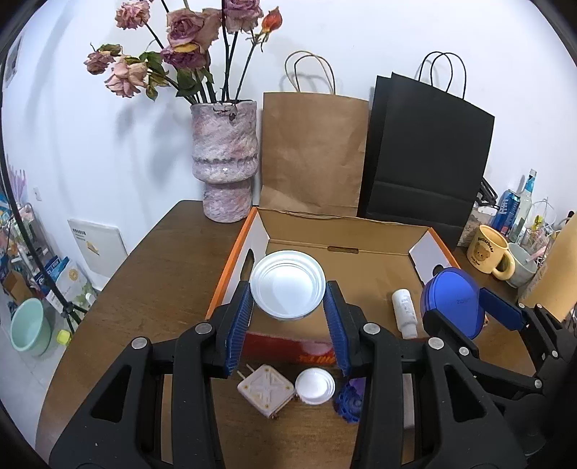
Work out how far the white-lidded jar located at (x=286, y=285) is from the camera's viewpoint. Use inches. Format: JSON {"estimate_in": 5}
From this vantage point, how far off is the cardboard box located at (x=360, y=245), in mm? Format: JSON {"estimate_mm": 384}
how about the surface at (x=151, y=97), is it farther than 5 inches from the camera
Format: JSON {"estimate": true}
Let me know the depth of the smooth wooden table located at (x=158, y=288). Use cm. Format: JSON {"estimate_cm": 28}
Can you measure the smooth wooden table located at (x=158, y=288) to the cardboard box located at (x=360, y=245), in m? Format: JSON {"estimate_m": 0.35}
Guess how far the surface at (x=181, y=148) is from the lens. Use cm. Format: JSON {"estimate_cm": 47}
